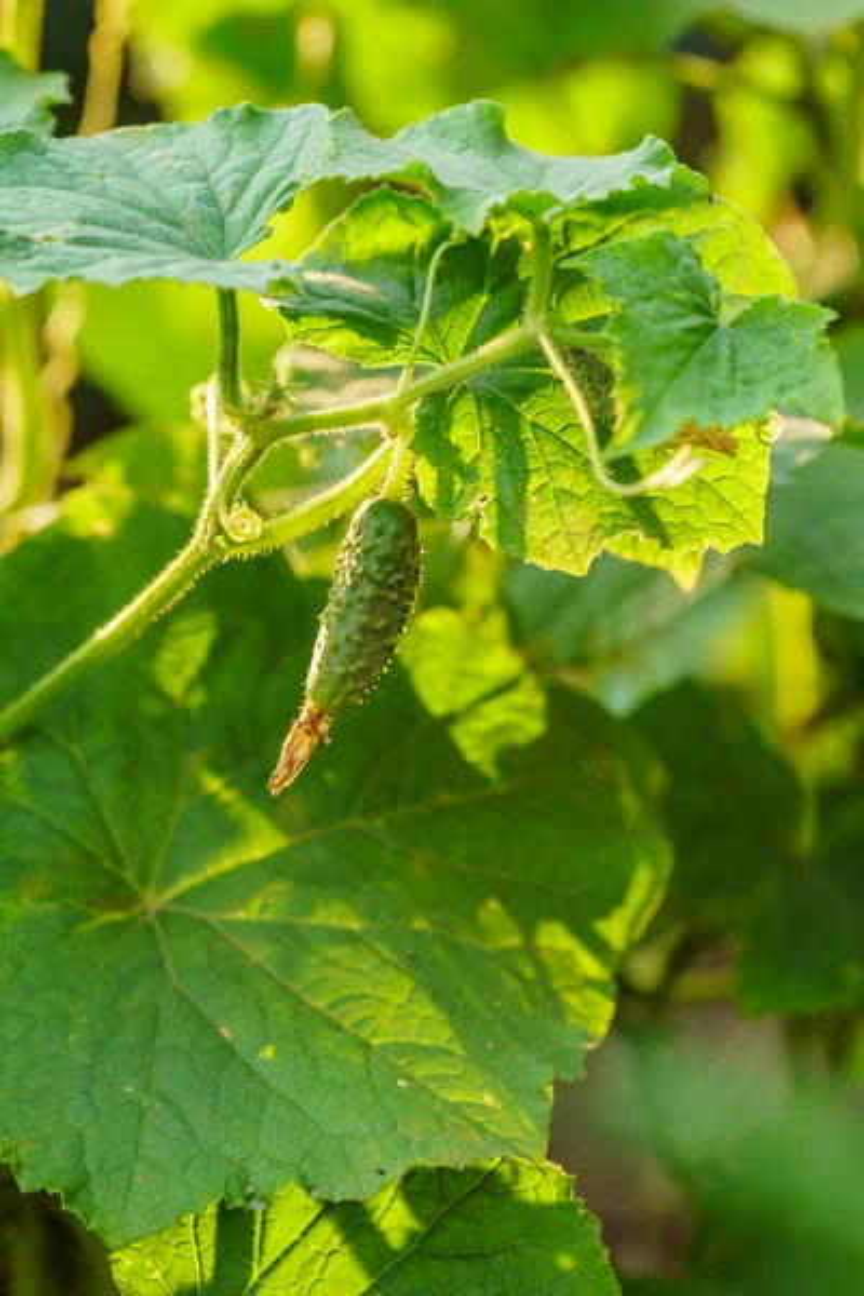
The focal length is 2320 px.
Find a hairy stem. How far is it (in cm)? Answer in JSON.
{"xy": [398, 396], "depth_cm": 47.8}
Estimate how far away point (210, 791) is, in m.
0.584
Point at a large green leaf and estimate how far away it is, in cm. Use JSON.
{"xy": [517, 400], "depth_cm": 49.5}
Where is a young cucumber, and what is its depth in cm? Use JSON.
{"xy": [355, 625], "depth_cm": 47.0}
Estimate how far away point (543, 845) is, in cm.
58.8
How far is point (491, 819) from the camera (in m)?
0.587
